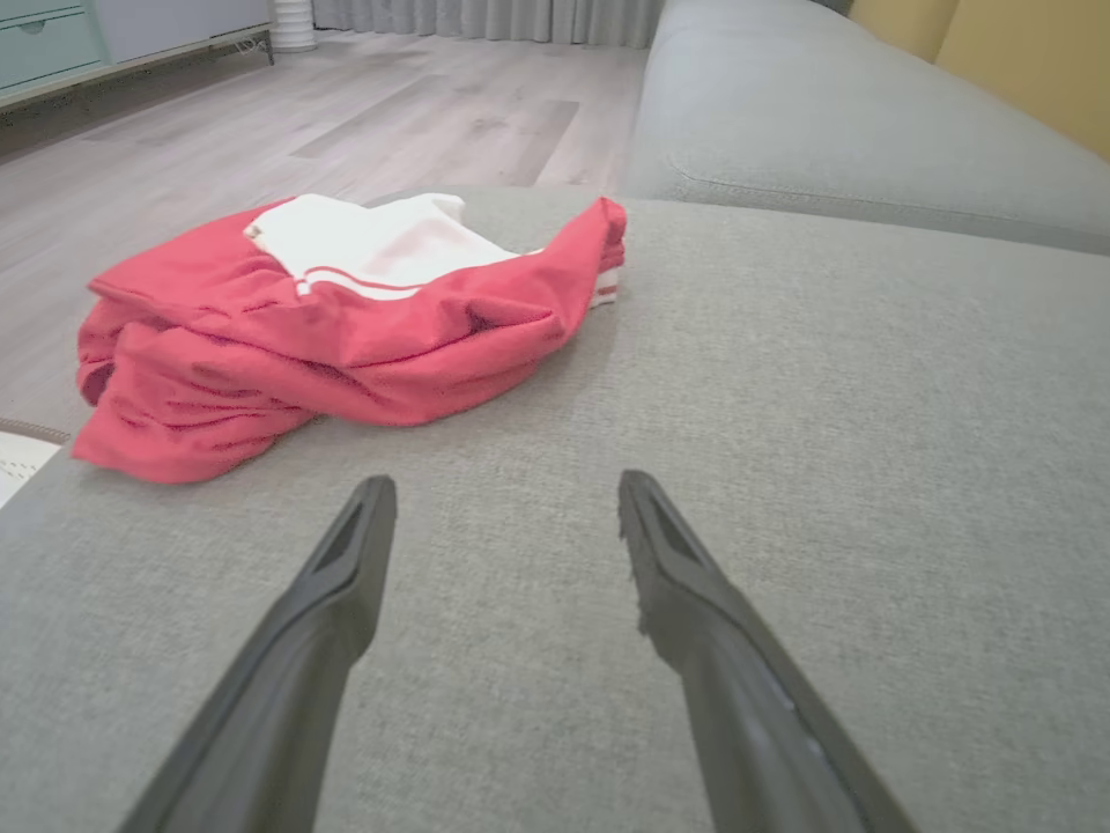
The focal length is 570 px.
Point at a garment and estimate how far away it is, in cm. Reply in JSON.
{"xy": [224, 354], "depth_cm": 19.5}
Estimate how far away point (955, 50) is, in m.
1.136
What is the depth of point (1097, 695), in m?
0.144
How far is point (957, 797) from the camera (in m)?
0.132
